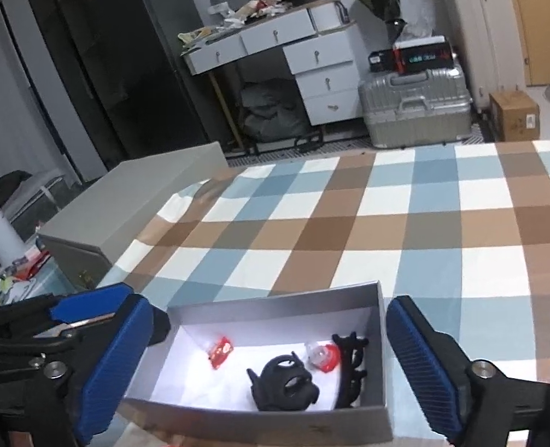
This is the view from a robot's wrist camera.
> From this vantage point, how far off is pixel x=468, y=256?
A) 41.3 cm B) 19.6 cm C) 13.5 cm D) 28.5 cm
D)
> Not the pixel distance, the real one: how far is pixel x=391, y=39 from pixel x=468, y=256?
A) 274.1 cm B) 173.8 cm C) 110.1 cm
B)
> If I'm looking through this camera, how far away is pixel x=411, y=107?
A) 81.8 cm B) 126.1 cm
B)
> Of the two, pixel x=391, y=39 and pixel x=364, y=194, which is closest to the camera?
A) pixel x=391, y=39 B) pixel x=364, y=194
B)
